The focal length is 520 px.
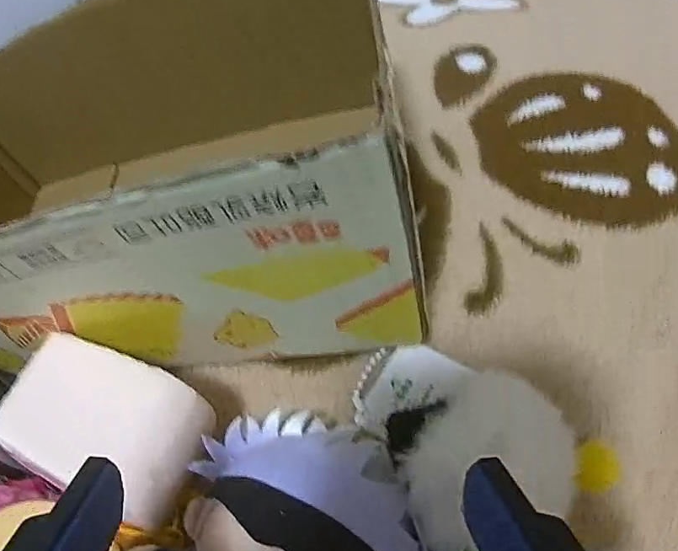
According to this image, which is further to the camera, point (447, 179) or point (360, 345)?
point (447, 179)

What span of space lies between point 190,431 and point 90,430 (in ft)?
0.112

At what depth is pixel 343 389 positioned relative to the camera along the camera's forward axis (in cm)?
19.8

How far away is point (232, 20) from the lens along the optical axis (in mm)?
220

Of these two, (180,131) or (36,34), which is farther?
(180,131)

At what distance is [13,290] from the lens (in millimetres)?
152

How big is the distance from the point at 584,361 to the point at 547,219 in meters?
0.068

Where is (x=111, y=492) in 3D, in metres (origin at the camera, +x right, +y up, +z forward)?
(-0.045, -0.042, 0.089)

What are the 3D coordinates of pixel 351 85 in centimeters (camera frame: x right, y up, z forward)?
(0.8, 9.8, 25.5)

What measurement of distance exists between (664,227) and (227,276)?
189 mm

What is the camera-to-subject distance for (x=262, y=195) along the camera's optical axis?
120mm

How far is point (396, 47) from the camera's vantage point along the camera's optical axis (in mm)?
309

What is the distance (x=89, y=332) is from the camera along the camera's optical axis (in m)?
0.183

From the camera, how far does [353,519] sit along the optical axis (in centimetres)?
13.0

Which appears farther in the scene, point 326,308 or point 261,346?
point 261,346

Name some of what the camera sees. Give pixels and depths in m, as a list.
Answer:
- beige patterned carpet [675,357]: 0.171 m

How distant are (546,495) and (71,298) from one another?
16.2 cm

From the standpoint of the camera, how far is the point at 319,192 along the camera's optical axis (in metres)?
0.120
